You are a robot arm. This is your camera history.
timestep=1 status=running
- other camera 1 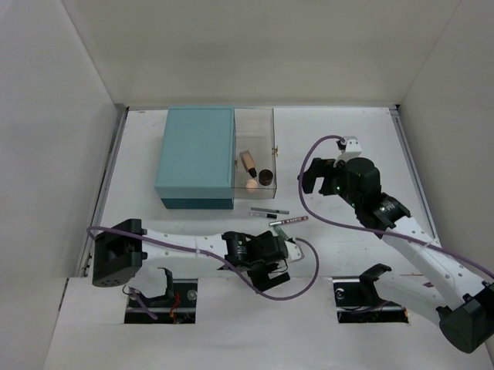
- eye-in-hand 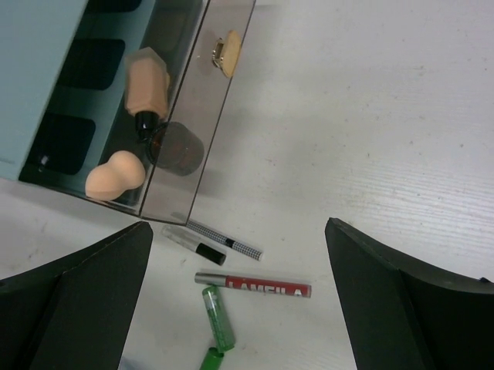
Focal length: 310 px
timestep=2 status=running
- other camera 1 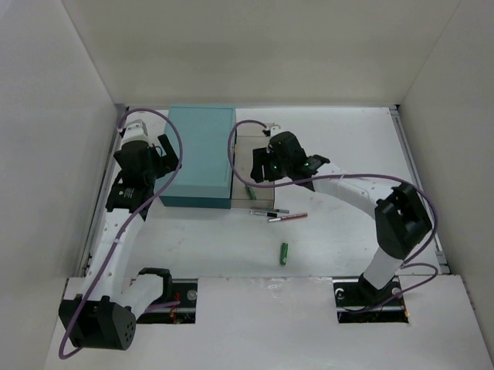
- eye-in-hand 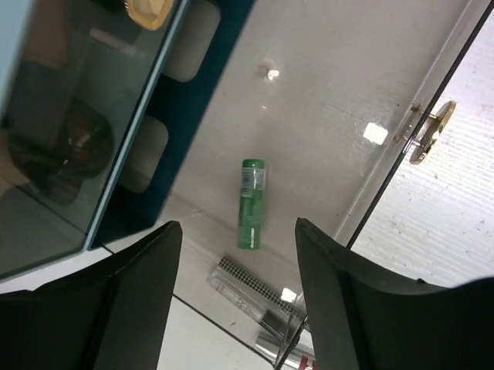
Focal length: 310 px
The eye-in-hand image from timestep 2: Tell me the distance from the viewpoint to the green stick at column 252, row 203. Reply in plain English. About 24.2 cm from the camera.
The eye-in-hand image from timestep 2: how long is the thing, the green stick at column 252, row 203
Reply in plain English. 7.3 cm or so.
